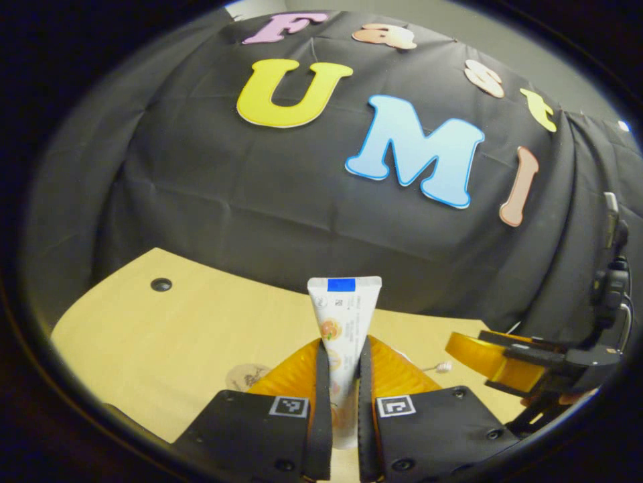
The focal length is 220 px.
Which one's further back, the desktop @ (x=189, y=321) or point (x=325, y=223)?

Point (x=325, y=223)

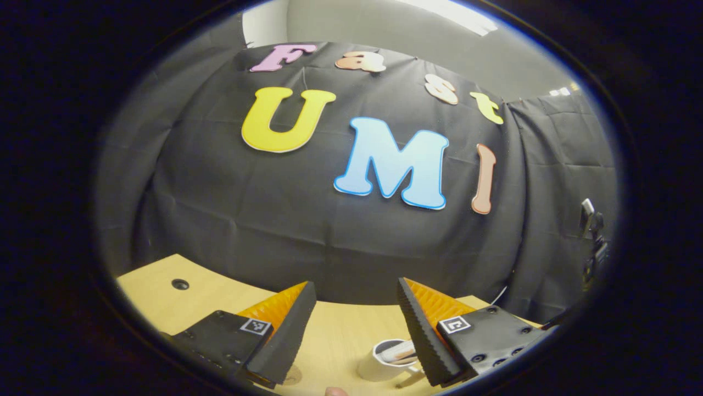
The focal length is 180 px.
Which one's further back, point (x=311, y=263) or point (x=488, y=283)?

Point (x=488, y=283)

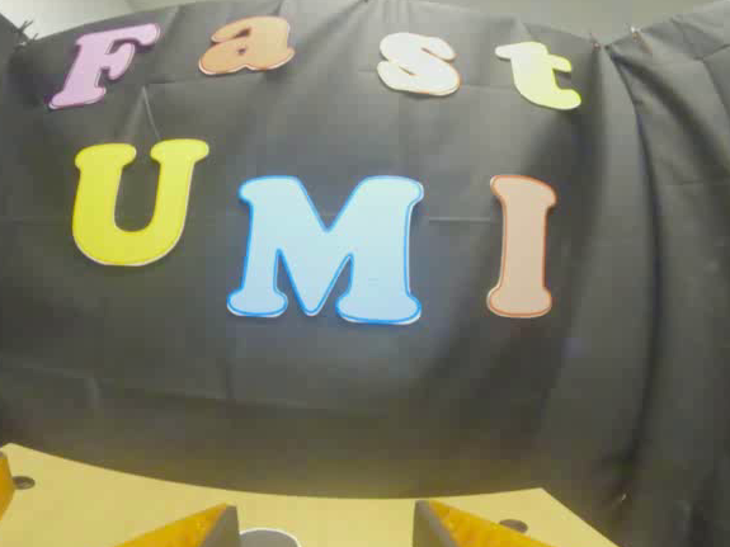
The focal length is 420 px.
Which one's further back, point (x=522, y=131) or point (x=88, y=512)?

Point (x=522, y=131)

